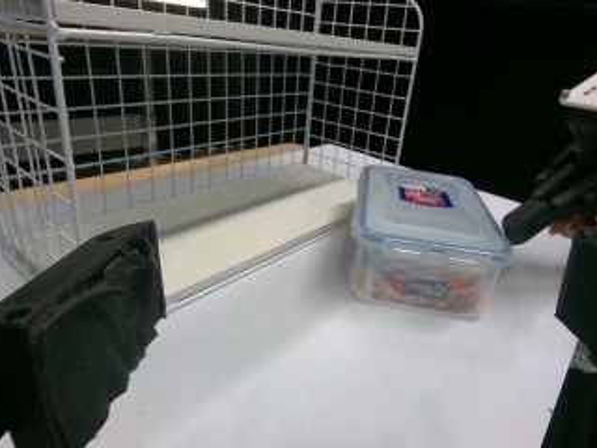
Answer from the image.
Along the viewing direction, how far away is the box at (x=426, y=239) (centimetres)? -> 30.6 centimetres.
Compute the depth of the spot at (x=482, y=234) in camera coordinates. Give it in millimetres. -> About 325 millimetres from the camera.
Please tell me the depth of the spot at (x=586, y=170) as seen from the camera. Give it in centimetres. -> Approximately 32.6 centimetres.
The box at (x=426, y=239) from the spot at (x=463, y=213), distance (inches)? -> roughly 3.0 inches
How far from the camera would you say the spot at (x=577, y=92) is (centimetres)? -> The depth is 31.6 centimetres.
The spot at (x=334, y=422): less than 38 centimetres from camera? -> Yes.
